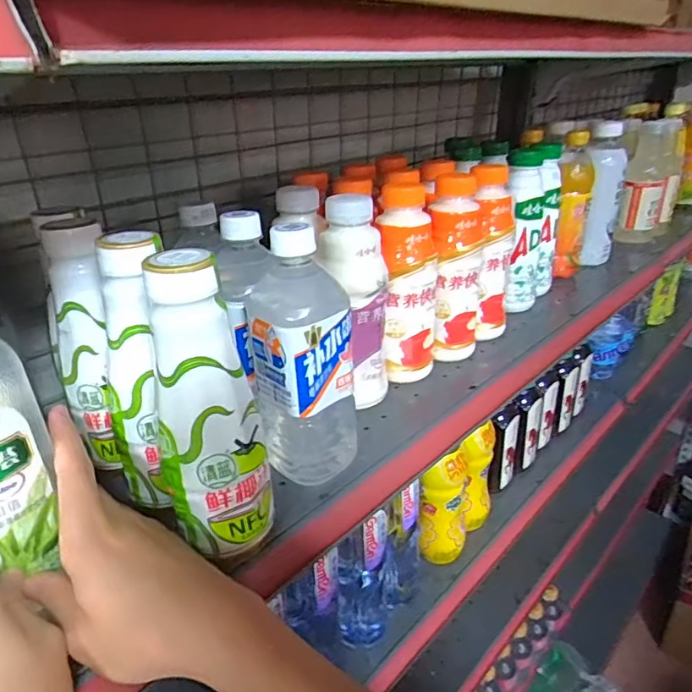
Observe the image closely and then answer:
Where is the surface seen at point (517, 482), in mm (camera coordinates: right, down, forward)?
(264, 211, 820)

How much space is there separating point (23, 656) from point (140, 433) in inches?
5.42

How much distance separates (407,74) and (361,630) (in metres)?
0.718

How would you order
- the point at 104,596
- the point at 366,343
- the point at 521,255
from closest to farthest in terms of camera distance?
the point at 104,596 → the point at 366,343 → the point at 521,255

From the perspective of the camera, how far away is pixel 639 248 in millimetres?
943

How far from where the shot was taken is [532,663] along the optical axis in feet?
3.626

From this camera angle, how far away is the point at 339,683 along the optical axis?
305 millimetres

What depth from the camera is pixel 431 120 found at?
2.719 feet

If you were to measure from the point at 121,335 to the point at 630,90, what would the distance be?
1539mm

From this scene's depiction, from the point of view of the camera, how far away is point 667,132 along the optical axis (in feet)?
2.970

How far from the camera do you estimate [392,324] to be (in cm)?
51.9

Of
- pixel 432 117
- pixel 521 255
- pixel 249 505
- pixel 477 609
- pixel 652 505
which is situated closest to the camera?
pixel 249 505

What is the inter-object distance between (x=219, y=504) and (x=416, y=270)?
28.4 centimetres

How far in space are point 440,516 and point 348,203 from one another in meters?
0.400

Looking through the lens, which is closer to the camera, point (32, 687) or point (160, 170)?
point (32, 687)

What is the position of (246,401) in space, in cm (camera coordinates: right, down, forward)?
(-5.9, 3.3, 30.8)

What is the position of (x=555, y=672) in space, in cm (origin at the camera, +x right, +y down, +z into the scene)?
(51.0, 79.8, 130.2)

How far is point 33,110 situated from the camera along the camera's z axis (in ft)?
1.411

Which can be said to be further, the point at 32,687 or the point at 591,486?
the point at 591,486

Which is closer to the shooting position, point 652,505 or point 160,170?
point 160,170

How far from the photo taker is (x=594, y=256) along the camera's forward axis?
846mm

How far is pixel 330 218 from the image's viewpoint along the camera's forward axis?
44.8cm

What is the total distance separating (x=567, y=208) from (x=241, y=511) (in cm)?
64.6
